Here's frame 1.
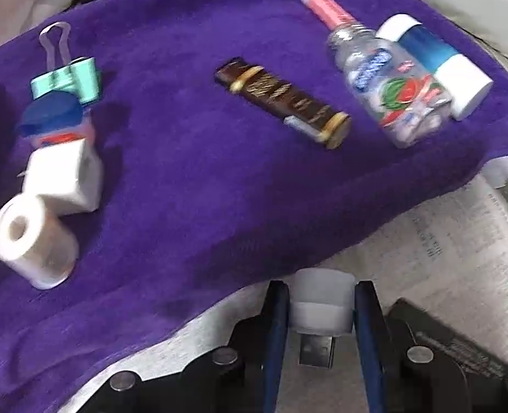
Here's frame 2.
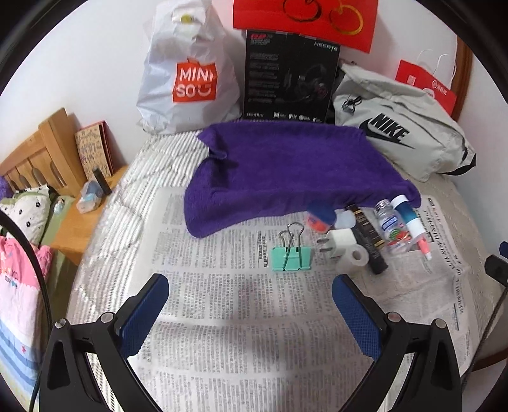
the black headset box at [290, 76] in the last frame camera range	34.4 cm
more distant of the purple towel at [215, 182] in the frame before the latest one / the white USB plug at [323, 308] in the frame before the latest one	the purple towel
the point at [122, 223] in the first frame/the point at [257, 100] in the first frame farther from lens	the point at [257, 100] in the first frame
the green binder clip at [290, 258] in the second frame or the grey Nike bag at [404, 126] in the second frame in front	the green binder clip
